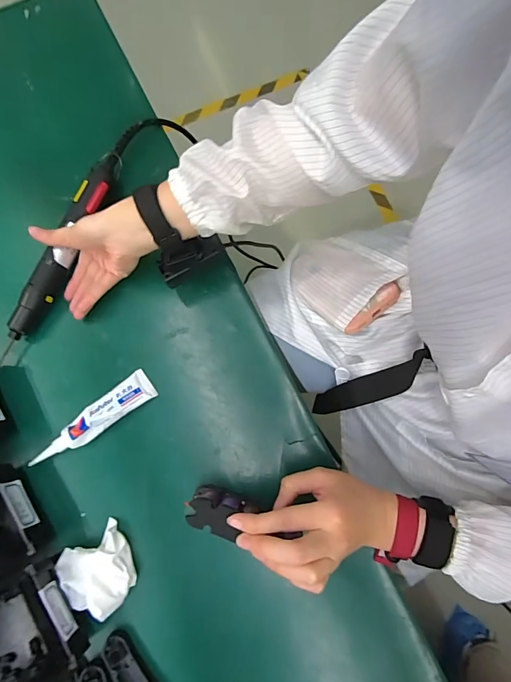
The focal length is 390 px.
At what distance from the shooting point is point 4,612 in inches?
16.41

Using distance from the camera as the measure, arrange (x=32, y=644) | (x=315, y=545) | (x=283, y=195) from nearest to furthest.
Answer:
(x=315, y=545), (x=283, y=195), (x=32, y=644)

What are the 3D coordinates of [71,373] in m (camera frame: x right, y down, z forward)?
(-0.220, 0.038, 0.467)

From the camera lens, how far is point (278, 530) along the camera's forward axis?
325 millimetres

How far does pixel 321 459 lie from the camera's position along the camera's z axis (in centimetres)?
44.5

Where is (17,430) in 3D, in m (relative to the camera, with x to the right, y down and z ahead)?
(-0.278, 0.104, 0.454)

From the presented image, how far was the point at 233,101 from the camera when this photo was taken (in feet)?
4.950

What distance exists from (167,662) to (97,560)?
0.132 metres

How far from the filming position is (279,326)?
20.14 inches

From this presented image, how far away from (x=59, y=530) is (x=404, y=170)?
50.7 cm

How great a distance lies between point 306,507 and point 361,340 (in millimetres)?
200

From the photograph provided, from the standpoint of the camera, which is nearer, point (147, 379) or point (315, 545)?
point (315, 545)

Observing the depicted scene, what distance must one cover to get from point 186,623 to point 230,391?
0.255 meters

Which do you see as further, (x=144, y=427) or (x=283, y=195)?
(x=144, y=427)

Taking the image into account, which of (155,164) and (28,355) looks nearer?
(28,355)

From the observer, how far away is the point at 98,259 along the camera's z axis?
1.559 feet

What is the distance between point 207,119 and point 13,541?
1.538m

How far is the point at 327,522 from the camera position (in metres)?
0.328

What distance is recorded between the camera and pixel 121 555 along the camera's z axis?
1.351 ft

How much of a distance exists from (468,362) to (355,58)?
0.237 meters

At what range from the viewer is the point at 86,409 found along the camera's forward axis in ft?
1.460

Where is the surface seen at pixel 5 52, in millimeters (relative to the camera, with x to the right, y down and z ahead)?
(-371, -430, 580)

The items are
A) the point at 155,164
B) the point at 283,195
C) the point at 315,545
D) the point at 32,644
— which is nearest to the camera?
the point at 315,545
